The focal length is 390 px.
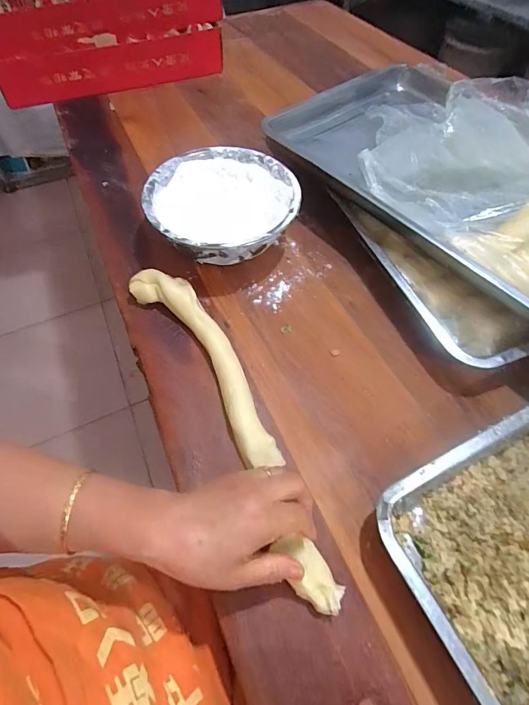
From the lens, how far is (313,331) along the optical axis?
52.3 centimetres

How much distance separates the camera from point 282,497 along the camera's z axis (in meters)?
0.370

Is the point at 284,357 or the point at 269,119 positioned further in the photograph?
the point at 269,119

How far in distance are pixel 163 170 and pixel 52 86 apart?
1.701 ft

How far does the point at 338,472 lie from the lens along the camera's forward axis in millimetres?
446

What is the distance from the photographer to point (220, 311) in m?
0.530

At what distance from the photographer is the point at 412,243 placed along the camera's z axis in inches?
21.12

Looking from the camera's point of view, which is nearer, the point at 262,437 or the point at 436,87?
the point at 262,437

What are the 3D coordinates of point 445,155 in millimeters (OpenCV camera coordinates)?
(269, -301, 562)

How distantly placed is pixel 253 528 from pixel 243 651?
110mm

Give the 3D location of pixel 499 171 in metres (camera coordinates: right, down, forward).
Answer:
(0.374, -0.299, 0.616)

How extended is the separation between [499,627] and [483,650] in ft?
0.076

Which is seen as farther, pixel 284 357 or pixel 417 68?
pixel 417 68

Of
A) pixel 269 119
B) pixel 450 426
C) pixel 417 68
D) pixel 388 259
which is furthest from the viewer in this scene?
pixel 417 68

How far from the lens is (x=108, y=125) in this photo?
2.573ft

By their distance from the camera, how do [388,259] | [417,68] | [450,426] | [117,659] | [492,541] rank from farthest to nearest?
[417,68] → [388,259] → [450,426] → [492,541] → [117,659]

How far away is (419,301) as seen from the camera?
20.06 inches

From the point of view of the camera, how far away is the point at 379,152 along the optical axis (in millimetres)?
571

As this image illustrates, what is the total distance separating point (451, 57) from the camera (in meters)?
1.595

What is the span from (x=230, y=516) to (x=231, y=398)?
136 mm

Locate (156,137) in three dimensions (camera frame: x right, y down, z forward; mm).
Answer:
(-256, -515, 822)

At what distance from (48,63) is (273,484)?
3.179 feet

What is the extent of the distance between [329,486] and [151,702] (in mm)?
219
